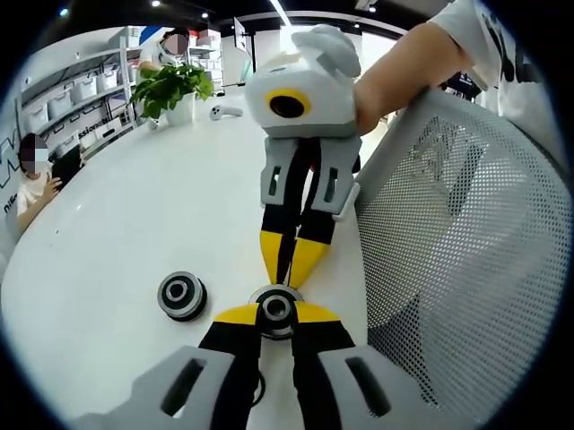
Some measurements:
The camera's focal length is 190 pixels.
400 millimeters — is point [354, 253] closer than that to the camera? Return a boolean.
True
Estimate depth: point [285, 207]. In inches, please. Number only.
5.9
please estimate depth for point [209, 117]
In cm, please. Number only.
65.9
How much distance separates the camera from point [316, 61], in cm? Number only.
8.5
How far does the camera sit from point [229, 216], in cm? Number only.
22.1
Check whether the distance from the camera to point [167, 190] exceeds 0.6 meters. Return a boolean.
False
